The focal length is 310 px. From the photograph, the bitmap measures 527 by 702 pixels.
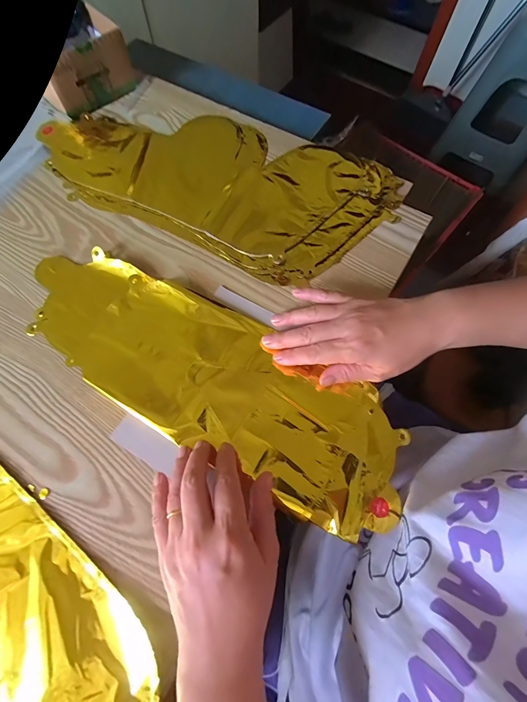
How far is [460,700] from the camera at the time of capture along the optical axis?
5.82 inches

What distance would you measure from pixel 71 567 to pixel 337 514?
22.2cm

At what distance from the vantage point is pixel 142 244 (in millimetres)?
376

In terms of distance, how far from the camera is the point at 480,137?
1.454 m

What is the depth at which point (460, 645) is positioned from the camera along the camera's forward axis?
162 mm

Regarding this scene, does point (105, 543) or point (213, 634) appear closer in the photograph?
point (213, 634)

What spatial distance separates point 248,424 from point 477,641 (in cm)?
19.8

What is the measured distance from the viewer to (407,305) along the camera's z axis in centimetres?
28.1

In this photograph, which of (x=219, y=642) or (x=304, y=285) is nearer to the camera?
(x=219, y=642)

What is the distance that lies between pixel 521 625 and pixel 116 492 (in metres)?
0.292

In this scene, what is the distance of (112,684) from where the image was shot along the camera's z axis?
0.729 ft

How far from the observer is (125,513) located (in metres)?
0.269

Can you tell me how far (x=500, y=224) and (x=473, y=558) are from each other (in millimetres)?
1617

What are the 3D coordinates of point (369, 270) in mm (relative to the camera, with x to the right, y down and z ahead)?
(124, -94, 359)

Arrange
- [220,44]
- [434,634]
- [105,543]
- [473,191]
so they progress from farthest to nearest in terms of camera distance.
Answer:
1. [220,44]
2. [473,191]
3. [105,543]
4. [434,634]

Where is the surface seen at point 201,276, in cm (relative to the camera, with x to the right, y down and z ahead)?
(-7.1, -8.6, 35.7)

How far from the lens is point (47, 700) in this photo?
0.219m

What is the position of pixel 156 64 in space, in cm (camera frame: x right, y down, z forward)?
(-19.5, -52.4, 56.2)

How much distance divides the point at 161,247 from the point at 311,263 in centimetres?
18.1

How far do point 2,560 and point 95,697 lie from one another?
0.411ft

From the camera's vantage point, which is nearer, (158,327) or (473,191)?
(158,327)

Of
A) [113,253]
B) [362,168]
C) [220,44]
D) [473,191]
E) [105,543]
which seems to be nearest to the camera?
[105,543]

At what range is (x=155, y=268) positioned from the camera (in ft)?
1.194
